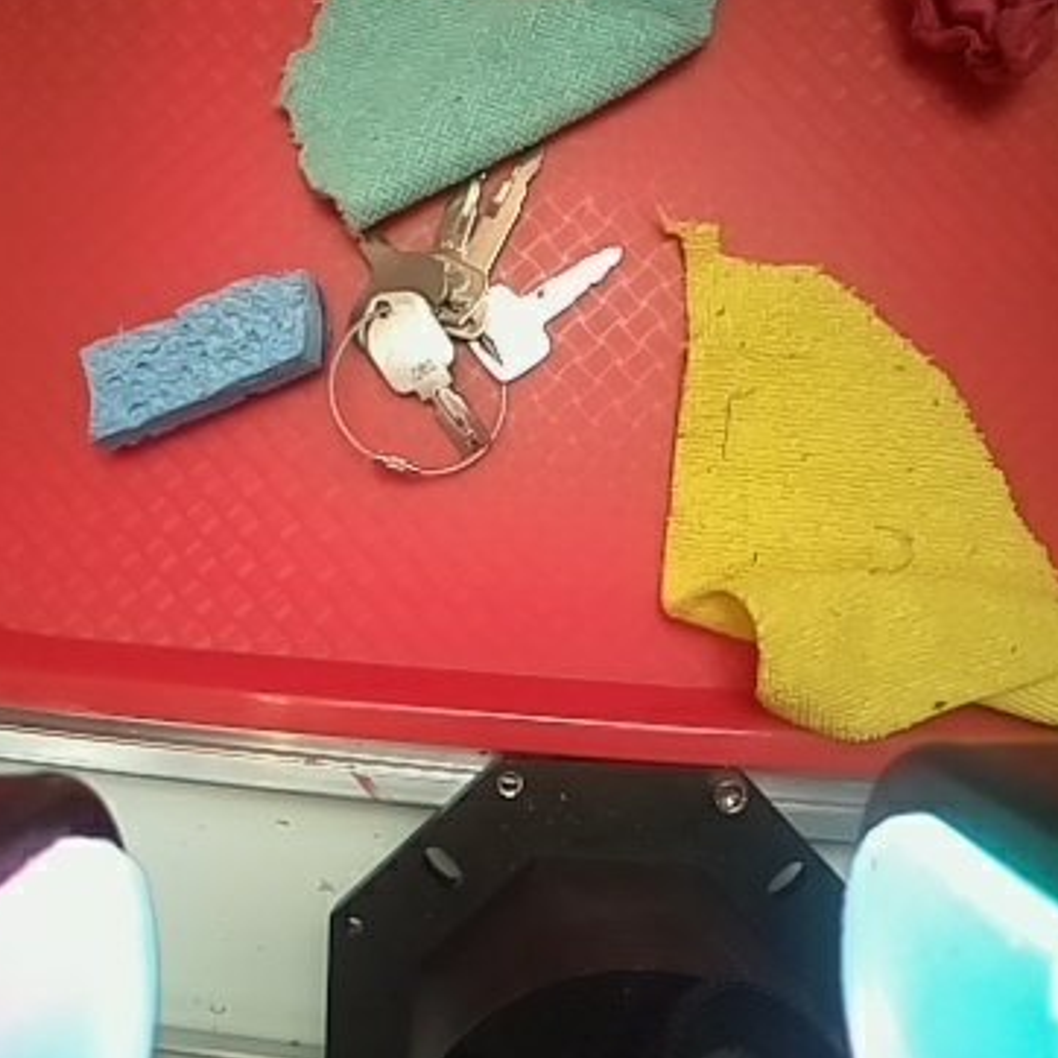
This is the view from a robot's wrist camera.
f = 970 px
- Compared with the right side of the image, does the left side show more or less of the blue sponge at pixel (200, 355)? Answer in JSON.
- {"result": "more"}
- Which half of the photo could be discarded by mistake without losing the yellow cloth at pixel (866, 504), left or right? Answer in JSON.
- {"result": "left"}
